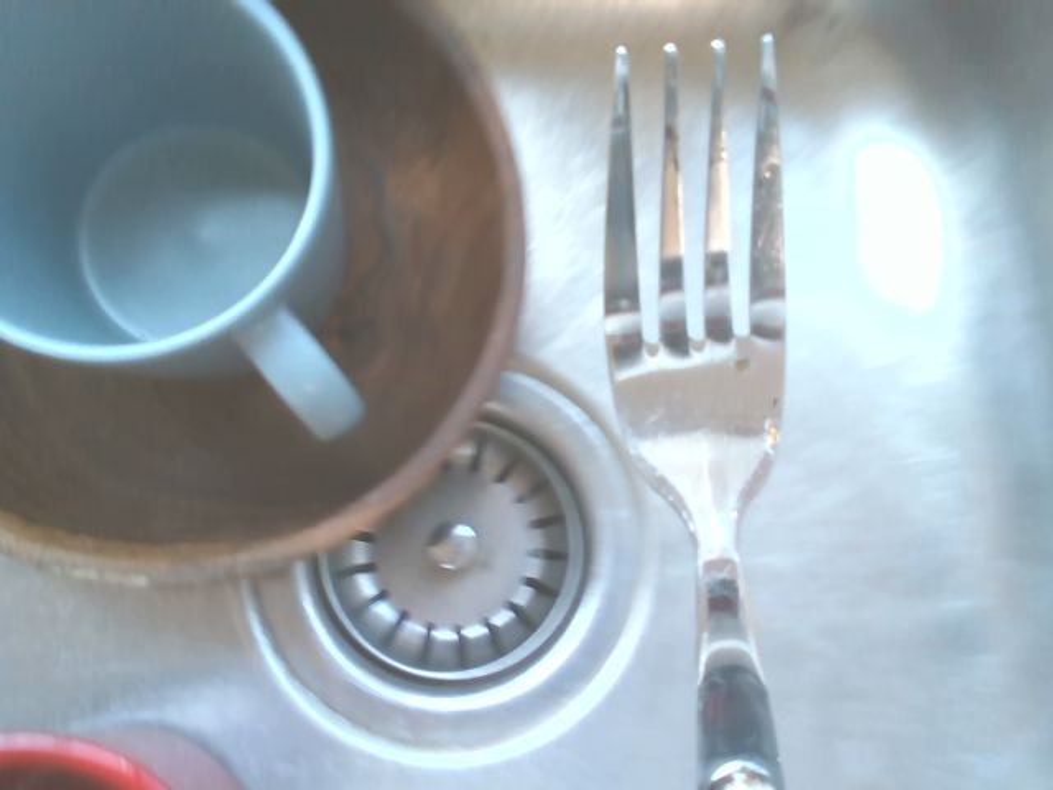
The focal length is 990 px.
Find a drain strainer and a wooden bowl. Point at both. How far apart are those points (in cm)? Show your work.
Drain strainer: pixel (463, 583), depth ≈ 27.5 cm
Wooden bowl: pixel (137, 478), depth ≈ 25.4 cm
Offset in the image plane ≈ 8.7 cm
Depth offset = 27.5 - 25.4 = 2.1 cm
Straight-line distance = √(offset in the image plane² + depth offset²) = √(8.7² + 2.1²) = 8.9 cm
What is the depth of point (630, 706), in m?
0.27
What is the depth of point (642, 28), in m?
0.30
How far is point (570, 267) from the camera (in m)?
0.29
